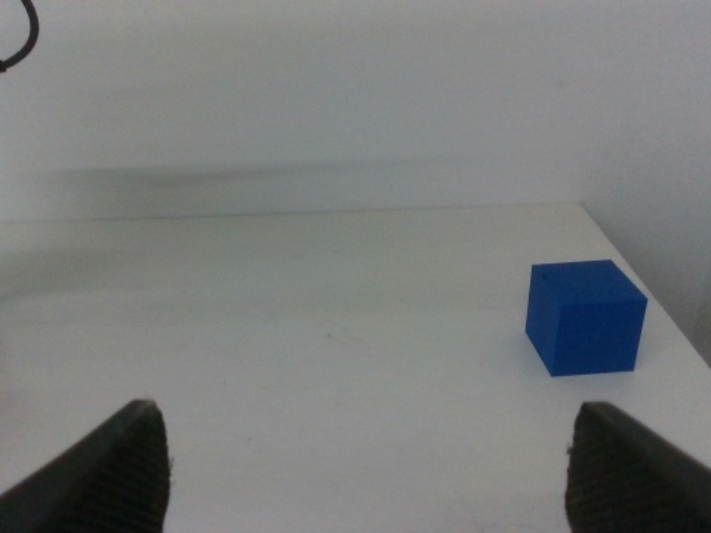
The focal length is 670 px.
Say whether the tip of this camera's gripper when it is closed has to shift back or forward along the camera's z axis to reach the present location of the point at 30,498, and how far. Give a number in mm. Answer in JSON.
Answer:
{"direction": "back", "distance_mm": 37}

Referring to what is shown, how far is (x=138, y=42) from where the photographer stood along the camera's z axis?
580 mm

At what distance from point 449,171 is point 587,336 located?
28.5 centimetres

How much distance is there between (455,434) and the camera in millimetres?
358

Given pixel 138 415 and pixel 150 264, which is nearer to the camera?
pixel 138 415

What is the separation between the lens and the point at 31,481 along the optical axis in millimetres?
87

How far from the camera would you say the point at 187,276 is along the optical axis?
1.765 ft

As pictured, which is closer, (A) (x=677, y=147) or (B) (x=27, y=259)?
(B) (x=27, y=259)

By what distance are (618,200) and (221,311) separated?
401 millimetres

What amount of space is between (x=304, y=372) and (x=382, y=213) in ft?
0.873

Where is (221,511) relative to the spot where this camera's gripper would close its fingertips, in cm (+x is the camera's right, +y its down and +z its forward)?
(-6.5, 8.3, 19.4)

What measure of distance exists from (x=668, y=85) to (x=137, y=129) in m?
0.480

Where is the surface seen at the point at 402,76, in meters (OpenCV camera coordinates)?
(0.041, -0.169, 0.598)

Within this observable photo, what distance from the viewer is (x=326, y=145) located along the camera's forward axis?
0.624 metres

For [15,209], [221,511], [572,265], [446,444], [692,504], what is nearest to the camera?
[692,504]

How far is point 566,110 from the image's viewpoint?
61.6cm

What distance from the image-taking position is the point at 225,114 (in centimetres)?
61.0

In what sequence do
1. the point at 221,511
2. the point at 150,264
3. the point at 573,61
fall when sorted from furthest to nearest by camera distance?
the point at 573,61, the point at 150,264, the point at 221,511

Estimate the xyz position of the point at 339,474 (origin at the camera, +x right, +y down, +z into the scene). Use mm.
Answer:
(-8, 104, 333)

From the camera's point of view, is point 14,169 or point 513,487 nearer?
point 513,487

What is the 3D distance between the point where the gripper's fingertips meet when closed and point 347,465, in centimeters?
23.0

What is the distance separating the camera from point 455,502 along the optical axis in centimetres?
31.5

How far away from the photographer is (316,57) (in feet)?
1.931

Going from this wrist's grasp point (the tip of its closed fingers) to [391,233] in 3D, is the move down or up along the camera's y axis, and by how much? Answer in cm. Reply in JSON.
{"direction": "up", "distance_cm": 6.3}

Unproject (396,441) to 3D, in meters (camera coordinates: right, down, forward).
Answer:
(0.021, 0.092, 0.354)

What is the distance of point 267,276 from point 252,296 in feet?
0.114

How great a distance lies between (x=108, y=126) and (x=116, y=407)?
32.4 centimetres
